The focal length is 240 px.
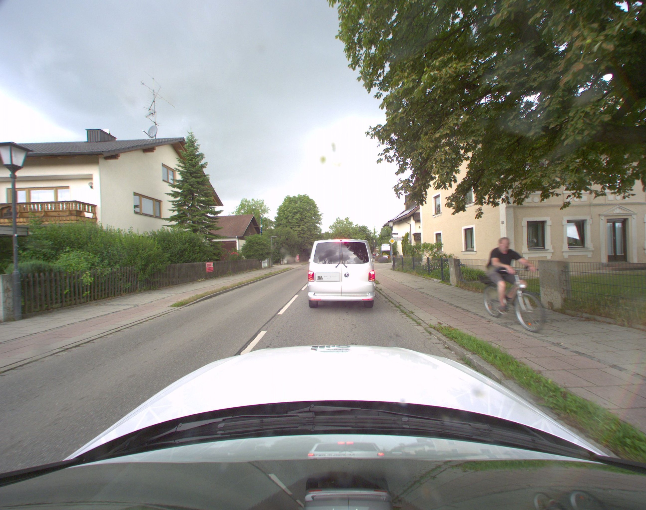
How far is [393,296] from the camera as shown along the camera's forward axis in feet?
28.5

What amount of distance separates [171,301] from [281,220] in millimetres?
44238

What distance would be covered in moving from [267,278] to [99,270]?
9.24m

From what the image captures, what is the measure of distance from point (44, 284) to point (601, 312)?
511 inches

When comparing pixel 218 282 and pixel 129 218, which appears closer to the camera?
pixel 218 282

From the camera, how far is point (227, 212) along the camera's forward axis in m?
49.9

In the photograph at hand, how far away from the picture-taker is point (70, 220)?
38.8ft

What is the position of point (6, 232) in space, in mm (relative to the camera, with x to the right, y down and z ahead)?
(-11953, -756, 9006)

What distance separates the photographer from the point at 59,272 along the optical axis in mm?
6871

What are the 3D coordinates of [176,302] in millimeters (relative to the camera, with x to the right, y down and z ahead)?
(-4938, 1579, 7902)

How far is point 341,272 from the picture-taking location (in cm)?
626

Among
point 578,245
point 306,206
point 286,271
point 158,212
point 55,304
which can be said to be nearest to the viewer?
point 55,304

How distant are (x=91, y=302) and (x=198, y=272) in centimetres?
611

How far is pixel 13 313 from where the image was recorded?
581cm

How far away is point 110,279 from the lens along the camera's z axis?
845 cm

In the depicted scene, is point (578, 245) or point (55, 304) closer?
point (55, 304)

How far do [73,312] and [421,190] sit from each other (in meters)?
10.1

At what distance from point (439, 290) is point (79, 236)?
14.5m

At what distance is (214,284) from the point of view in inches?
502

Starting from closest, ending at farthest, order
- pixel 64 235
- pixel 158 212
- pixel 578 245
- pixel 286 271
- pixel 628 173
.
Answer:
pixel 628 173, pixel 64 235, pixel 578 245, pixel 158 212, pixel 286 271

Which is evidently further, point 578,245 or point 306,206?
point 306,206

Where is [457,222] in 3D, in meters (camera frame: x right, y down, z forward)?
(8.39, -1.96, 15.54)

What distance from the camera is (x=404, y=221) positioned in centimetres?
4108
